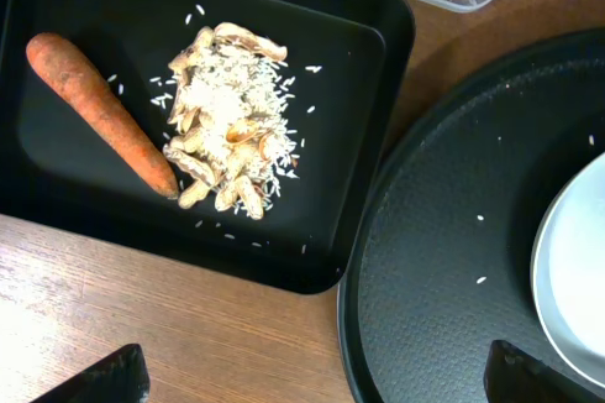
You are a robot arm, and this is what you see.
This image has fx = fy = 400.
[request] Distance of the carrot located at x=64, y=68 from the gripper fingertips? A rough figure will do. Say it as you would aloud.
[reply] Twenty-four centimetres
